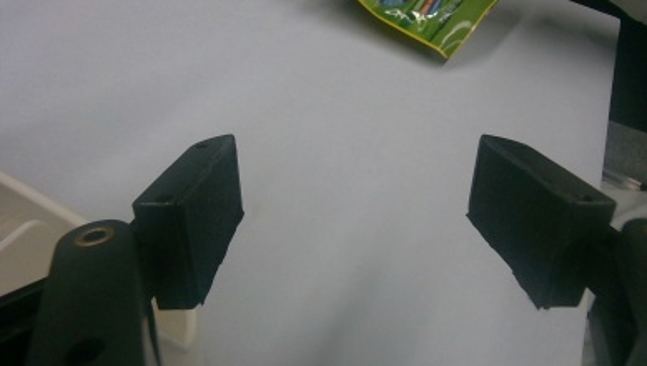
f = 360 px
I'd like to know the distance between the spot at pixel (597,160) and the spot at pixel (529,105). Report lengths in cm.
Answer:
6.2 cm.
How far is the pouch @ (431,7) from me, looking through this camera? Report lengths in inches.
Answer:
12.1 in.
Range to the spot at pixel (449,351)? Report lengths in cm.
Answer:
15.6 cm.
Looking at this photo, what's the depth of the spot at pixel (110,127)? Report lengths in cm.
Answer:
21.8 cm.
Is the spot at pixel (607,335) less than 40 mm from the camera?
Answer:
Nope.
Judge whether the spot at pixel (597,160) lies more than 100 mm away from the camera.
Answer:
Yep.
